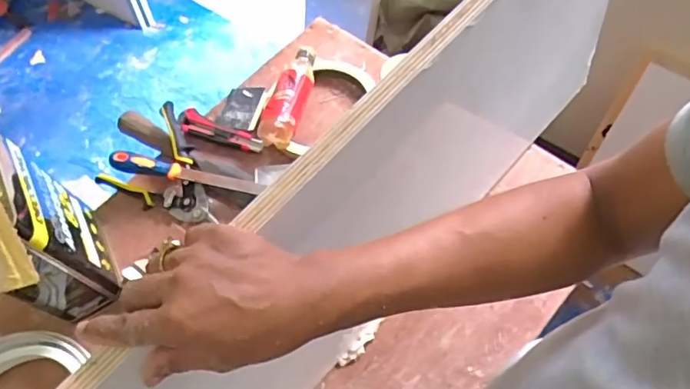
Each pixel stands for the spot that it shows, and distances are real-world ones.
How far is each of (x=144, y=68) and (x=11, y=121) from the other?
0.514 meters

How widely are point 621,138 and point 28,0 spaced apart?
2250 millimetres

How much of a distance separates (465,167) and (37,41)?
1962mm

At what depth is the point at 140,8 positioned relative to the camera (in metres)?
2.046

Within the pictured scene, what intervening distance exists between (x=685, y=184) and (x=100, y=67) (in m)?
2.122

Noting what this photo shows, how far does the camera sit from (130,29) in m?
2.129

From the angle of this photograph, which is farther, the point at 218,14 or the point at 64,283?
the point at 218,14

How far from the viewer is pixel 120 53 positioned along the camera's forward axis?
6.757 ft

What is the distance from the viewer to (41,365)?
2.376ft

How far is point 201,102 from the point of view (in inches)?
79.36

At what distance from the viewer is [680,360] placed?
24.4cm

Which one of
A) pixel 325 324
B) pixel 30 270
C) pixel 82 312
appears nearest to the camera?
pixel 325 324

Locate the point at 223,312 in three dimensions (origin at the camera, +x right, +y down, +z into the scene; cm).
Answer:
(-7.5, 7.3, 33.1)

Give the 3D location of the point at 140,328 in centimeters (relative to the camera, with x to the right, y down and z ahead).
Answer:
(-12.8, 8.4, 33.8)

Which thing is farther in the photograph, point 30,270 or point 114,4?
point 114,4

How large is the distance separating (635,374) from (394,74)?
27.0cm

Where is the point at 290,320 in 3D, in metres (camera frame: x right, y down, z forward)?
(-0.035, 0.080, 0.341)

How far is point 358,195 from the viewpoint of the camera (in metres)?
0.870

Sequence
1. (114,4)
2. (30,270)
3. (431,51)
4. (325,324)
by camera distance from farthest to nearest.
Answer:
(114,4), (30,270), (431,51), (325,324)

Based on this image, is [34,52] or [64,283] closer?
[64,283]

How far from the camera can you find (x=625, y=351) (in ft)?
0.951

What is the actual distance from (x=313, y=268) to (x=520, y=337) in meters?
0.403

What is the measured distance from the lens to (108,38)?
2090 mm
